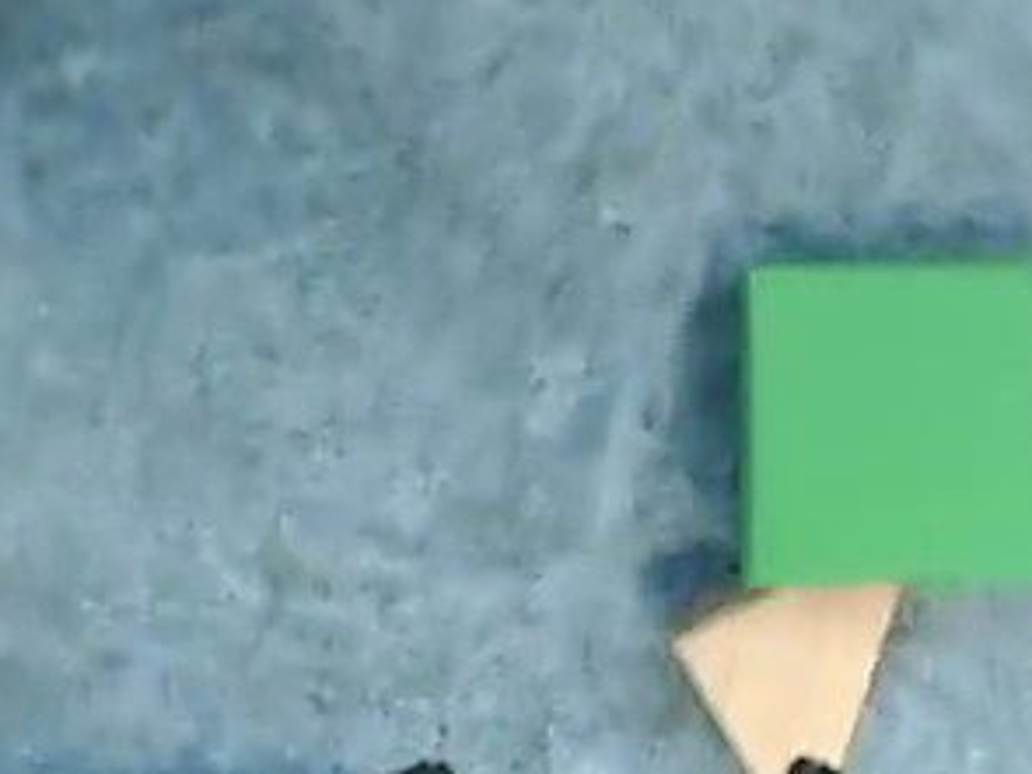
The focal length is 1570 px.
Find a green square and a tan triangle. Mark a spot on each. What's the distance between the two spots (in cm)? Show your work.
Green square: at (900, 422), depth ≈ 17.0 cm
Tan triangle: at (788, 670), depth ≈ 18.2 cm
Offset in the image plane ≈ 3.0 cm
Depth offset = 18.2 − 17.0 = 1.2 cm
Straight-line distance = √(offset in the image plane² + depth offset²) = √(3.0² + 1.2²) = 3.2 cm
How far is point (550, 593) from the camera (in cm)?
18.9
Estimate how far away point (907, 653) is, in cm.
19.2
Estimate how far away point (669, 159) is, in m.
0.175
